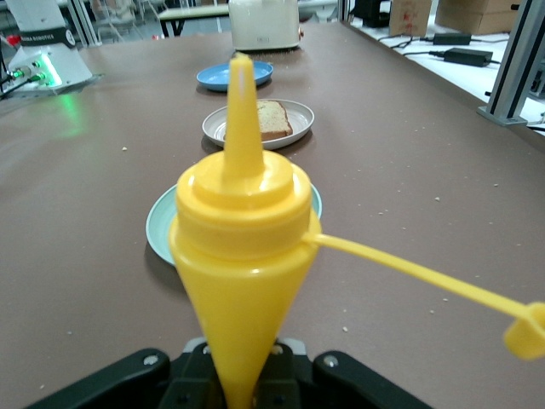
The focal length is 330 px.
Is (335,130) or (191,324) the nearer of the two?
(191,324)

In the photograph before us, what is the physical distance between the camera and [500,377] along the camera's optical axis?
0.768 ft

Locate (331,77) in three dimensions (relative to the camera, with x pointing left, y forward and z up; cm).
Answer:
(-14.6, 84.3, 33.1)

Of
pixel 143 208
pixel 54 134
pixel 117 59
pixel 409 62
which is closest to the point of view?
pixel 143 208

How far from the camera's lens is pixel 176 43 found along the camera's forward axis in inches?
54.32

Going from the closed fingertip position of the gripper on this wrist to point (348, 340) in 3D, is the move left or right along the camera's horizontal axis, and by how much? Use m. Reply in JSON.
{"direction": "right", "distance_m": 0.071}

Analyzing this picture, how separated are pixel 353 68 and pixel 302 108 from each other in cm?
37.1

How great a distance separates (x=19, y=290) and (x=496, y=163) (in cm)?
60.8

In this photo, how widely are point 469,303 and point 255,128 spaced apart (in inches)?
11.31

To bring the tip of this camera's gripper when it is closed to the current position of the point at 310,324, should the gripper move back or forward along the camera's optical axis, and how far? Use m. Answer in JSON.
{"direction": "forward", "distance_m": 0.116}

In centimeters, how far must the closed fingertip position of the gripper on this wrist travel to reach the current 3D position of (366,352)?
13.5

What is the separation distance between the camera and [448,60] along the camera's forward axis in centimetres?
90.6

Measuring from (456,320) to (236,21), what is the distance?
1.102 metres

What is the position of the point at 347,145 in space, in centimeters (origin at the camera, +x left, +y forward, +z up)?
(-11.9, 53.7, 9.9)

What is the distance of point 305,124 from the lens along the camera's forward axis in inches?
22.83

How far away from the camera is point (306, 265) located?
3.40 inches

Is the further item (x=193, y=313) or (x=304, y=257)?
(x=193, y=313)

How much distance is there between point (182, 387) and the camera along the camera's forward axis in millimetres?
92

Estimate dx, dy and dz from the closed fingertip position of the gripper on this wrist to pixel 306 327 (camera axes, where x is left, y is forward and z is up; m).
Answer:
(-0.037, 0.113, -0.043)

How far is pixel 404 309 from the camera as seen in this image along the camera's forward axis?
0.931 feet

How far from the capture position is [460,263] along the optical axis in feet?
1.052

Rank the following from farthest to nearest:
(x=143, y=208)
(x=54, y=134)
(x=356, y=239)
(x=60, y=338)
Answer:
(x=54, y=134) → (x=143, y=208) → (x=356, y=239) → (x=60, y=338)

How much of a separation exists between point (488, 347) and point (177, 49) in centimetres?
134.7

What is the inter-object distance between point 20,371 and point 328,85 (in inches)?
29.54

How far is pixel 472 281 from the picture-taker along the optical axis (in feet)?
0.990

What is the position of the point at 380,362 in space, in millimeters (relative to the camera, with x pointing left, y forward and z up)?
(-80, 248, -119)

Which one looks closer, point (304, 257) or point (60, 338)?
point (304, 257)
